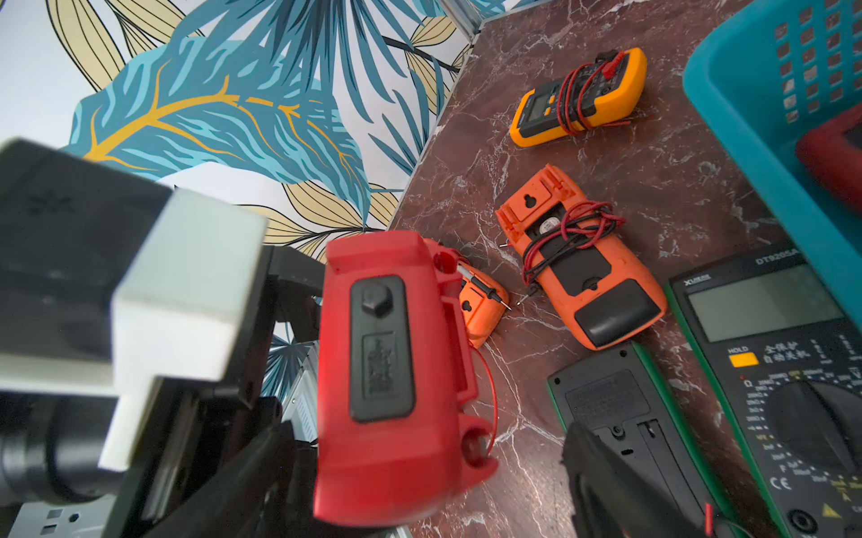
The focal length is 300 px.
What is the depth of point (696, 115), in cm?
28.4
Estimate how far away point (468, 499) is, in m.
0.34
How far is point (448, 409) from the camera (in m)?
0.08
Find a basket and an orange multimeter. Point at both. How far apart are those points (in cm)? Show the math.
Basket: pixel (773, 71), depth ~ 20.1 cm
Orange multimeter: pixel (603, 290), depth ~ 26.0 cm
Difference across the image ~ 16.1 cm
Depth difference = 26.0 - 20.1 = 5.9 cm
Straight-line distance = sqrt(difference across the image**2 + depth difference**2) = sqrt(16.1**2 + 5.9**2) = 17.1 cm
